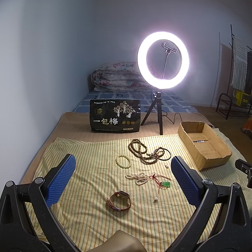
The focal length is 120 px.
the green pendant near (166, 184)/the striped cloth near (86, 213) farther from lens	The green pendant
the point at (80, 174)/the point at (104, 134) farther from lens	The point at (104, 134)
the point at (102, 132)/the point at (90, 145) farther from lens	The point at (102, 132)
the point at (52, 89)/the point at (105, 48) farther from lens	The point at (105, 48)
